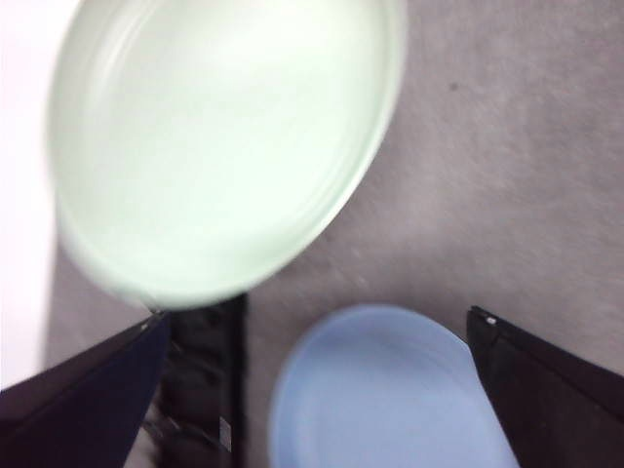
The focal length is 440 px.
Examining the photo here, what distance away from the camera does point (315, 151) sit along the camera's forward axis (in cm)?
22.2

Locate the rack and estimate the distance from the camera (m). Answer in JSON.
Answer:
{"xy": [206, 381], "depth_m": 0.106}

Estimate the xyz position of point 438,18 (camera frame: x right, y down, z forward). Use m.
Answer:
(0.103, -0.187, 0.384)

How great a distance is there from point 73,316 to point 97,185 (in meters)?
0.47

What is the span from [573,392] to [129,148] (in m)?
0.26

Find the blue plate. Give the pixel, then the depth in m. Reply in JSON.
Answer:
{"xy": [390, 400], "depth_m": 0.337}

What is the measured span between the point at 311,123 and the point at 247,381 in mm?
296

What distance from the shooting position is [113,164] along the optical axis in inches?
10.26

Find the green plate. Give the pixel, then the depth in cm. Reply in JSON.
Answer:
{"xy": [215, 146], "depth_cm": 24.4}

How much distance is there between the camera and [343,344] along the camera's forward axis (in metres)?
0.36

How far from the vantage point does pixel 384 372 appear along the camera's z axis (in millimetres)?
343

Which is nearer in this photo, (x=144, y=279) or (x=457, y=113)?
(x=144, y=279)

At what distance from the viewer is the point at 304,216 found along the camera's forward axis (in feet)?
0.71

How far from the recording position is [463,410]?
9.3 centimetres

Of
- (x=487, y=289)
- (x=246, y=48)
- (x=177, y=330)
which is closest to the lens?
(x=246, y=48)

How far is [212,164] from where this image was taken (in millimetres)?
243

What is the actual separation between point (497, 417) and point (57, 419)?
7.0 centimetres

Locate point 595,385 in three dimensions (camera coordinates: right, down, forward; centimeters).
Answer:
(4.2, 2.3, 6.7)

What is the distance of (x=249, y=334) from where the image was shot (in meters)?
0.44

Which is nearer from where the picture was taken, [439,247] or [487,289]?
[487,289]
